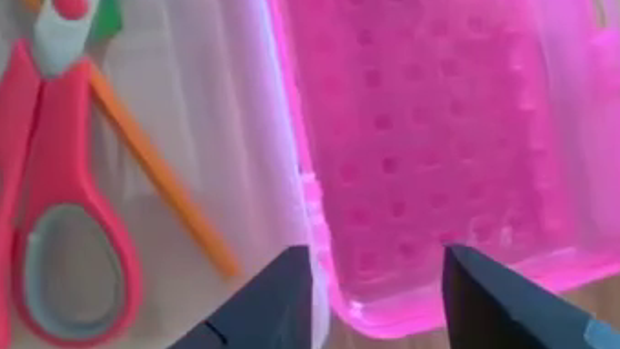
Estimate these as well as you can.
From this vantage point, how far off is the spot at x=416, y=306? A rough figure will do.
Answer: 0.22 m or so.
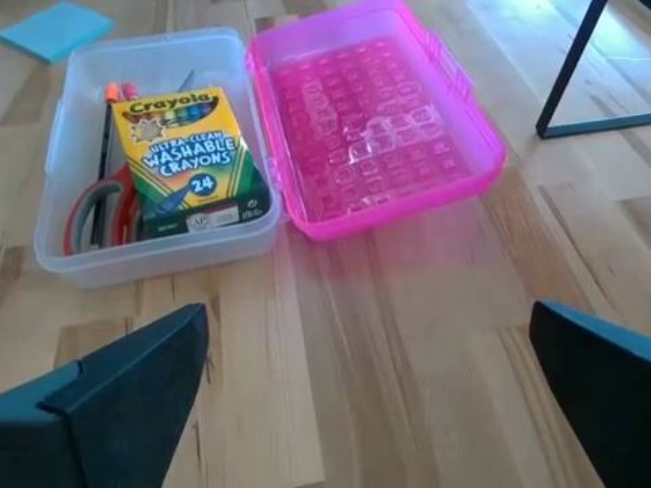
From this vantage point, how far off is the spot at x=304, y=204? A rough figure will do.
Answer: 0.29 m or so.
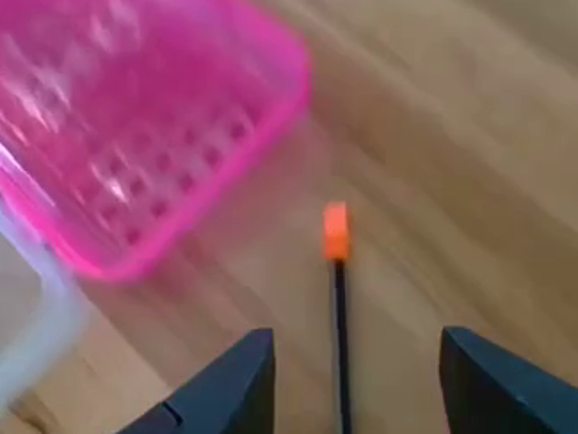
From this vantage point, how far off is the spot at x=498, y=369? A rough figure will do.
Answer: 0.08 m or so.
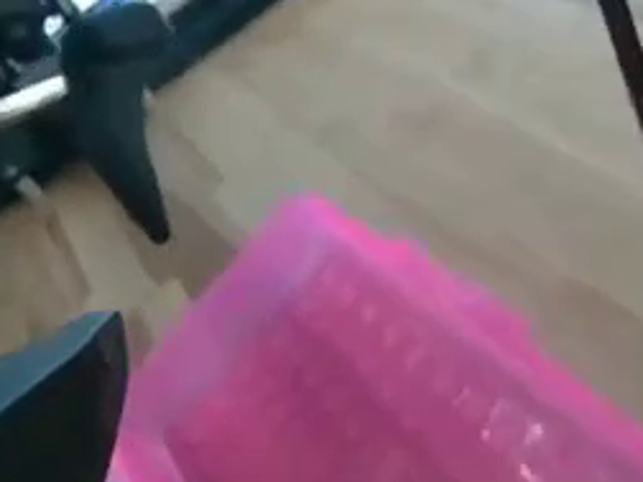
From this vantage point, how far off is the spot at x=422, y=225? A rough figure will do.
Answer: 0.39 m or so.
